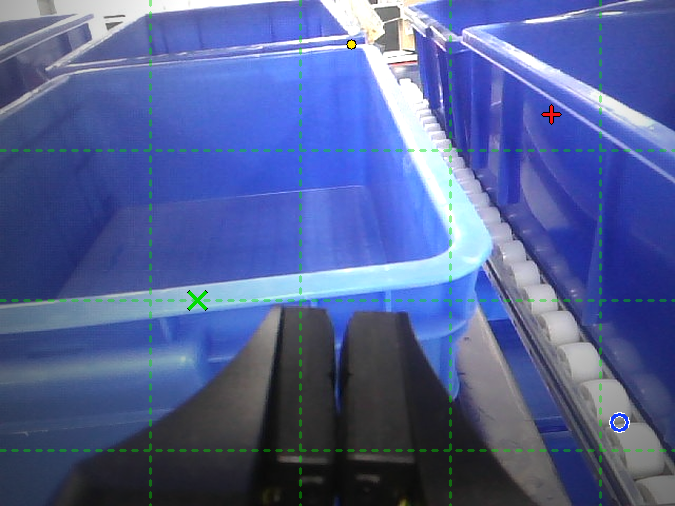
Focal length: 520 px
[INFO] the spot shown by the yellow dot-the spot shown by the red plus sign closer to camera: The spot shown by the red plus sign.
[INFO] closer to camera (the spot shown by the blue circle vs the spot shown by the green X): The spot shown by the green X.
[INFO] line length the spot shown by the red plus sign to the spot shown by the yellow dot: 26 cm.
